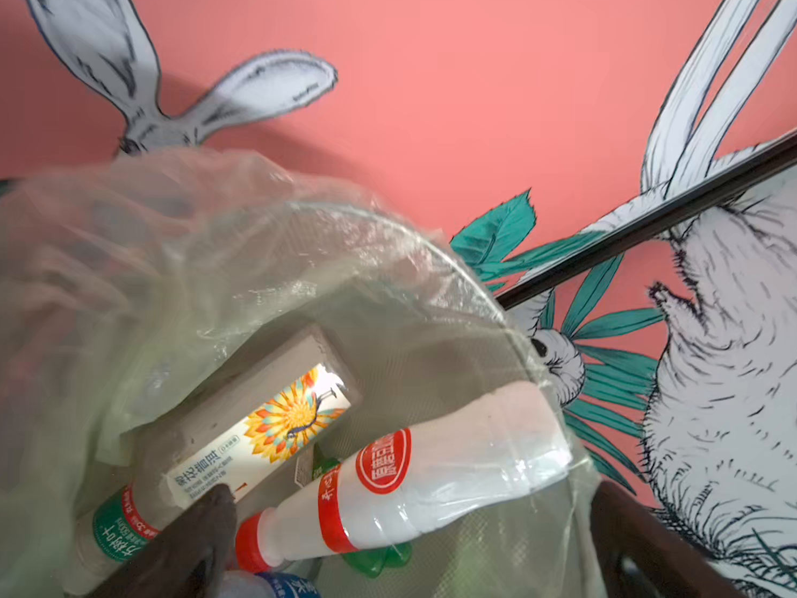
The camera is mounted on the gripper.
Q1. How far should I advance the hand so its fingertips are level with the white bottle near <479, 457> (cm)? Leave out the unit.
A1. 8.4

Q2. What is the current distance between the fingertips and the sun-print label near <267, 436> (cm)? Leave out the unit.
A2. 17.4

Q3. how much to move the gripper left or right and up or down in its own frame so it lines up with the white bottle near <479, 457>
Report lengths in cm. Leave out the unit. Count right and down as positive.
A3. [4.2, 8.2]

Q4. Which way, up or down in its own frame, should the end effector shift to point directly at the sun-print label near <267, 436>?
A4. down

